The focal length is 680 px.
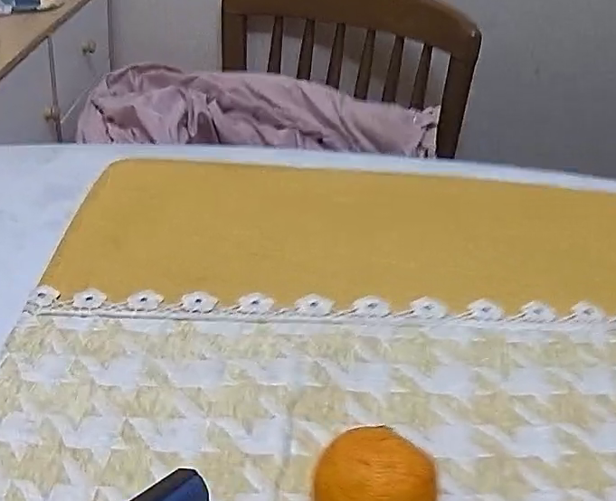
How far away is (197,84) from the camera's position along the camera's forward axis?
1.000m

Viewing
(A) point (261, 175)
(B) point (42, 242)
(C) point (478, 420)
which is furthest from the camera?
(A) point (261, 175)

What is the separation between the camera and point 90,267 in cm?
43.4

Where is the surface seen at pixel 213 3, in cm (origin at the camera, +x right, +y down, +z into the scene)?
(-17.5, -43.1, 112.9)

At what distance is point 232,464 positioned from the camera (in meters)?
0.311

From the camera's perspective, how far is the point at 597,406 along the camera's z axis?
13.61 inches

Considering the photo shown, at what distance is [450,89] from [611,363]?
699mm

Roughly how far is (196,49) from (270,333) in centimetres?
90.4

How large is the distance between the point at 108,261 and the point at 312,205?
0.155 metres

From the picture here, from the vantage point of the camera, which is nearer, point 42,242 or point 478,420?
point 478,420

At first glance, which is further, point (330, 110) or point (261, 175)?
point (330, 110)

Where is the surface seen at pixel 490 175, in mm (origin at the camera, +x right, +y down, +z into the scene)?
(152, -64, 554)

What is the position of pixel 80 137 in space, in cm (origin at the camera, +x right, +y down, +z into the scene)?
(-31.8, -15.8, 89.6)

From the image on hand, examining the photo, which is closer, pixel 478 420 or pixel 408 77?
pixel 478 420

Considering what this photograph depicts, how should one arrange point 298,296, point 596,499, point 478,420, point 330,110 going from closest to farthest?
point 596,499 → point 478,420 → point 298,296 → point 330,110

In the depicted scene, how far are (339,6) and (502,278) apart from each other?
75.9cm

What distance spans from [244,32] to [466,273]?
0.833 metres

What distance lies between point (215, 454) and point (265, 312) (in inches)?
4.26

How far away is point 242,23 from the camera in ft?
3.690

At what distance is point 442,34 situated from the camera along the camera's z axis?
38.51 inches

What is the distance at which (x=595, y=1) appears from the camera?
1103mm

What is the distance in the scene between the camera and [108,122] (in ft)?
2.974

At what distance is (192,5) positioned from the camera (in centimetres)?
113.0
